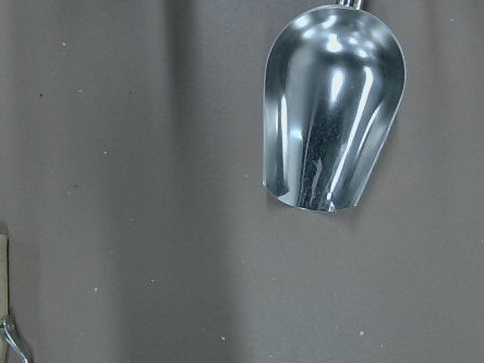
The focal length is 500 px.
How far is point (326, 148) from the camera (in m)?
0.352
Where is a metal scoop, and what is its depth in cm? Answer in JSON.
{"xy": [336, 67], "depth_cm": 34.5}
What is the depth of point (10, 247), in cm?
38.5
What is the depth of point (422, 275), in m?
0.374
